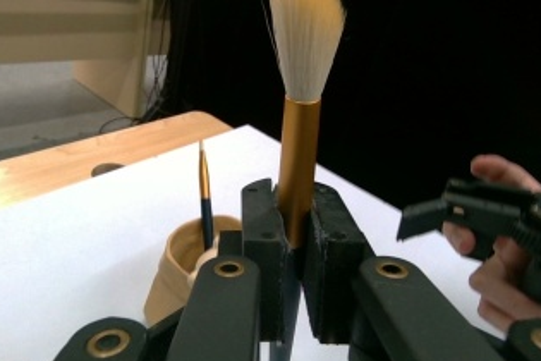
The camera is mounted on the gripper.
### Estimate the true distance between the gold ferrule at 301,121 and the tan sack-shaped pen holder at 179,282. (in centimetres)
17.0

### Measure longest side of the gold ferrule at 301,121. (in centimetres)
3.6

